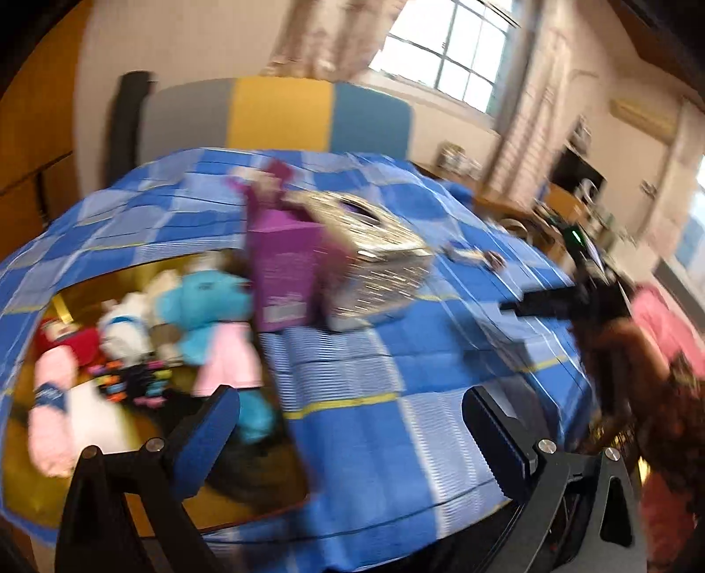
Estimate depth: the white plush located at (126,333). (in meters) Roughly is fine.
0.18 m.
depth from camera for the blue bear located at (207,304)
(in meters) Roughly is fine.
0.19 m.
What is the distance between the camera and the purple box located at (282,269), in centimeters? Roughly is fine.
24 cm.
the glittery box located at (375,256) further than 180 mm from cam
Yep.
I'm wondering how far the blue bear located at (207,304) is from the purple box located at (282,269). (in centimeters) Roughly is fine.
8 cm.
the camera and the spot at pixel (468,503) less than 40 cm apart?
Yep.
